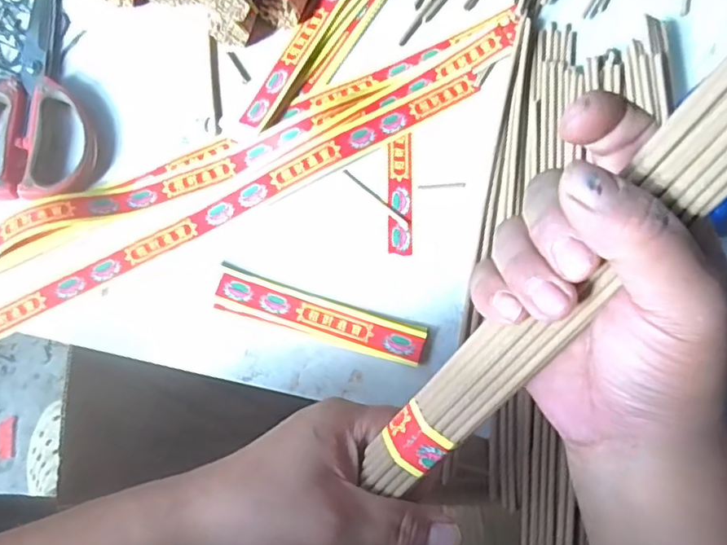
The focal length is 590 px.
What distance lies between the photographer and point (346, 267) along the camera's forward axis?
41.8 cm

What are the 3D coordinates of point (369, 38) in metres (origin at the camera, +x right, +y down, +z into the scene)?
(0.002, -0.173, 0.474)

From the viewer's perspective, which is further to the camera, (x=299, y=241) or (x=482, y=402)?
(x=299, y=241)

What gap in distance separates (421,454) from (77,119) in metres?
0.355

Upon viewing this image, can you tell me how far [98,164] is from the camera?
429 millimetres

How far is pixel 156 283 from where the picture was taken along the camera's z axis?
0.411m

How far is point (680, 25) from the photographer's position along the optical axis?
49.1 centimetres

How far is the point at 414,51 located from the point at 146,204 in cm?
23.3

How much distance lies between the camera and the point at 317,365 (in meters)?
0.397

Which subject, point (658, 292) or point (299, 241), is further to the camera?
point (299, 241)

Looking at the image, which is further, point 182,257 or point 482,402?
point 182,257

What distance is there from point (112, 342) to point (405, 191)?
236mm

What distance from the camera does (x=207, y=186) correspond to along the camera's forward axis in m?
0.433

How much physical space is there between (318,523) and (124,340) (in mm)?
221

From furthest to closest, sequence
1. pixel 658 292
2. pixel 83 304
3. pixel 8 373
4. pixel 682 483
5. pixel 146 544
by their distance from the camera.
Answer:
pixel 8 373 → pixel 83 304 → pixel 146 544 → pixel 682 483 → pixel 658 292

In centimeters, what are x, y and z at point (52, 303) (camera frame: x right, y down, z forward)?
(-22.0, 2.4, 40.0)

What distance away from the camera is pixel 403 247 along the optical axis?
0.427m

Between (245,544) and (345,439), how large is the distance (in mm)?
68

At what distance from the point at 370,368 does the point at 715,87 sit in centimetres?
25.4

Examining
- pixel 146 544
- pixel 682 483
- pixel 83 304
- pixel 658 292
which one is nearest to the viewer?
pixel 658 292

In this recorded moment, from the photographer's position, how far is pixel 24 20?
0.466m

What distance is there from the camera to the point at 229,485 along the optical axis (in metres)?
0.264

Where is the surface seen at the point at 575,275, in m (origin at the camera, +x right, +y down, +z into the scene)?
(0.074, 0.003, 0.215)
